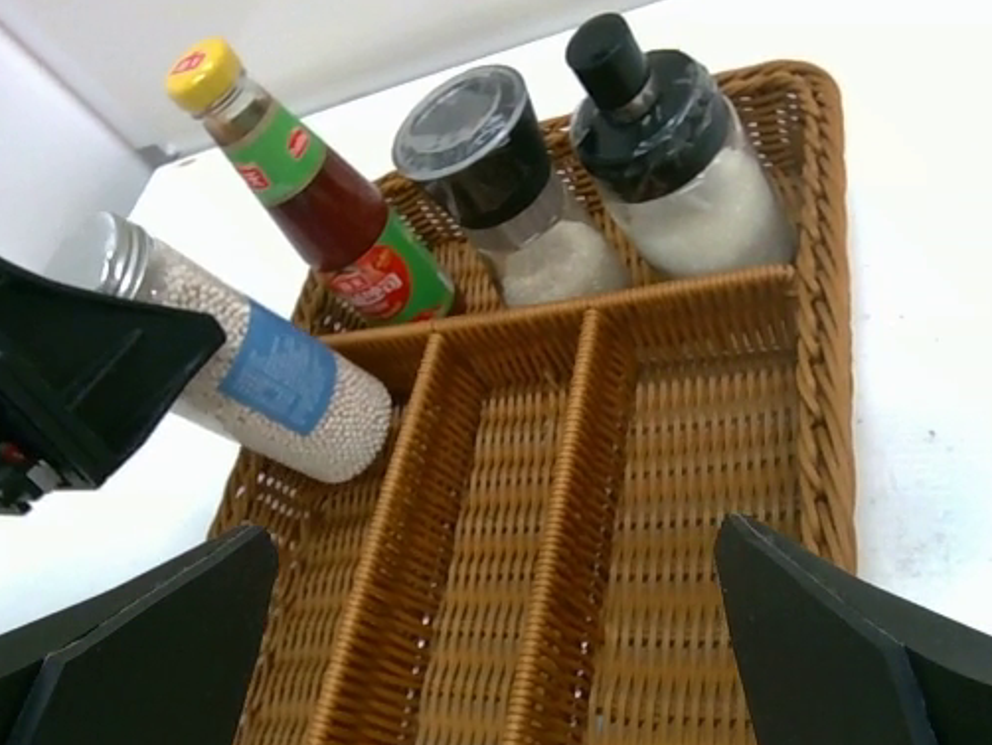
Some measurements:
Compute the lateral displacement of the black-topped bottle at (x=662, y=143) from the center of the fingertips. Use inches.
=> Best guess: 2.3 in right.
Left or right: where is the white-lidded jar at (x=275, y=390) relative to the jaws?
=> Pretty sure it's left.
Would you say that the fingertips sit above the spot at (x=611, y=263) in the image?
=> No.
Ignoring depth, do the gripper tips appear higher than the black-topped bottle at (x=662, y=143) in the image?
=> No.
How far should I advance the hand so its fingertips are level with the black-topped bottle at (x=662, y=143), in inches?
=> Close to 7.2 in.
